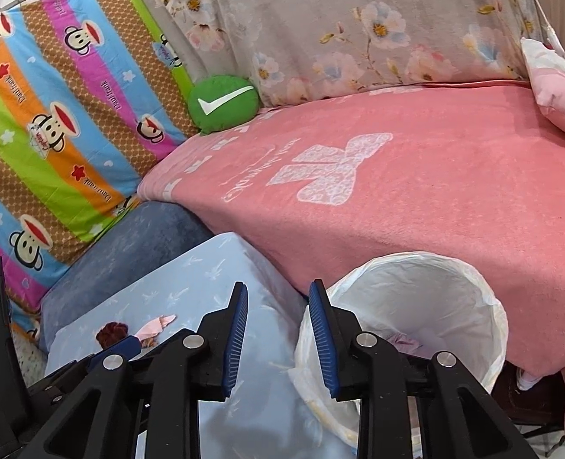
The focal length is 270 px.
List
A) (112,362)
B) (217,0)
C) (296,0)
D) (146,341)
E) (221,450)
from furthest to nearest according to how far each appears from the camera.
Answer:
(217,0) → (296,0) → (146,341) → (221,450) → (112,362)

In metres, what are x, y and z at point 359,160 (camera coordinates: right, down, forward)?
(0.158, -0.141, 0.523)

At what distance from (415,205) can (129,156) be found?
3.672ft

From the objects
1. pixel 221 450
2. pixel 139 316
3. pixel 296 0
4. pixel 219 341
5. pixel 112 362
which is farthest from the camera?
pixel 296 0

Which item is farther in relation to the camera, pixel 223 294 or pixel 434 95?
pixel 434 95

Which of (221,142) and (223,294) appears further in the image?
(221,142)

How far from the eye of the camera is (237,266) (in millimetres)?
488

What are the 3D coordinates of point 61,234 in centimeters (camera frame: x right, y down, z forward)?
(-89.8, 2.4, 81.7)

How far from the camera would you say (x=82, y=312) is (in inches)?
24.13

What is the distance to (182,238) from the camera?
86.5 centimetres

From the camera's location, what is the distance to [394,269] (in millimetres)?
351

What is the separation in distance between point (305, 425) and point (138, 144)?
119.6cm

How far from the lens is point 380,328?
1.338 ft

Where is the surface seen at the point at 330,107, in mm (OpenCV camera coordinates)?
(171, -424, 860)

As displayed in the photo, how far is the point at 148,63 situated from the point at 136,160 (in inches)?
18.68

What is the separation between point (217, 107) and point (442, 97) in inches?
38.50

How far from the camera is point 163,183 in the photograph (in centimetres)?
93.8

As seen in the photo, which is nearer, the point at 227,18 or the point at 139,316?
the point at 139,316

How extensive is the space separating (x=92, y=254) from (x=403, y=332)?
110.6 centimetres

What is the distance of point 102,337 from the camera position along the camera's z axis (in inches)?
16.67

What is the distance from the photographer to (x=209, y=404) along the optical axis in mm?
284

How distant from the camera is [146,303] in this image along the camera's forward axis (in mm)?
497

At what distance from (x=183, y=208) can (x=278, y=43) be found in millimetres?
750
